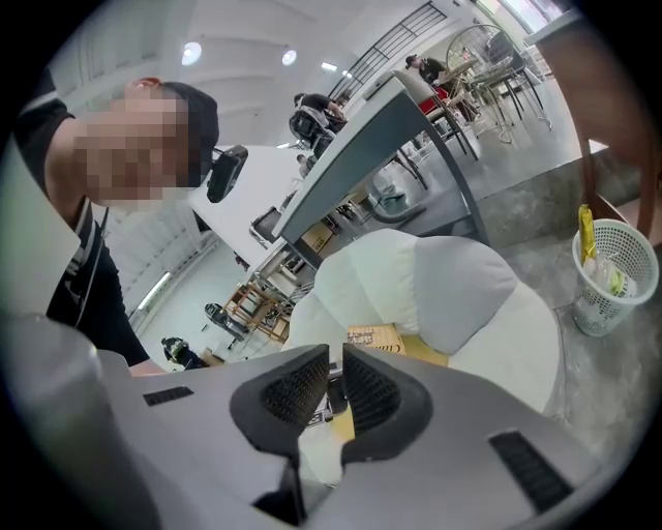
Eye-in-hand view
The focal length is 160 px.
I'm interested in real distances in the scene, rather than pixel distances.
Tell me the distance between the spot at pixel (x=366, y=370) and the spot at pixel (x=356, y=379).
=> 18 millimeters
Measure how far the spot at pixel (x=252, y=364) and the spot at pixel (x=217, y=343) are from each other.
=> 5251 millimeters
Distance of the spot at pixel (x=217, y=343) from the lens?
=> 3540 millimeters
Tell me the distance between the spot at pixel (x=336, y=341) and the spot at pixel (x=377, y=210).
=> 543 millimeters
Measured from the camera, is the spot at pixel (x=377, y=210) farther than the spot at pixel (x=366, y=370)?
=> yep
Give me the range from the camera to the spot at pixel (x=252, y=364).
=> 70 millimeters
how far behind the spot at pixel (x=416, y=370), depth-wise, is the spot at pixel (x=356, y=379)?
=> 24 millimeters
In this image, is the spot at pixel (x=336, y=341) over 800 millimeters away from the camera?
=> nope
